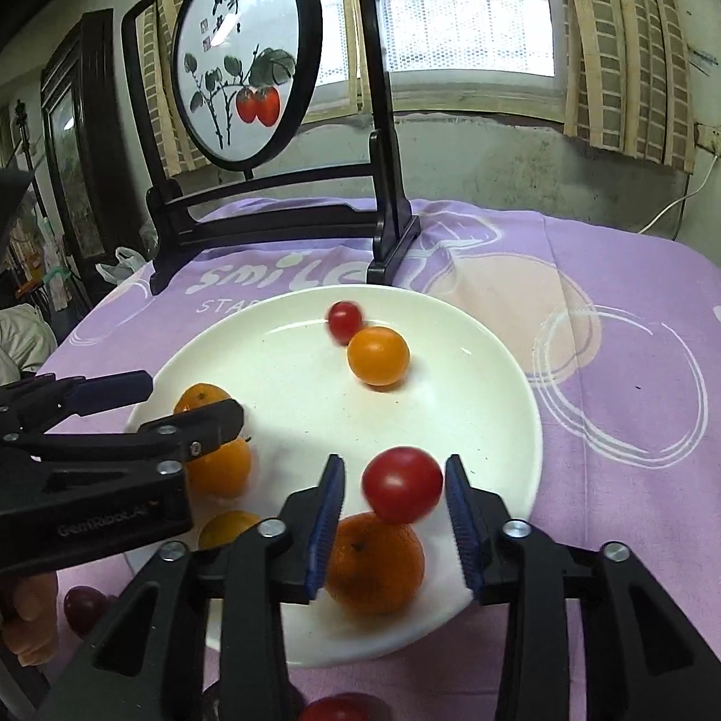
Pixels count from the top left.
If you scatter-plot the objects' pixel coordinates on matplotlib's default y-up axes without inverting them, which of the red tomato located at (401, 481) or the orange fruit located at (376, 351) is plotted higher?
the red tomato

Would it be correct to say the orange fruit located at (376, 351) sits farther from the lens than the red tomato located at (401, 481)?
yes

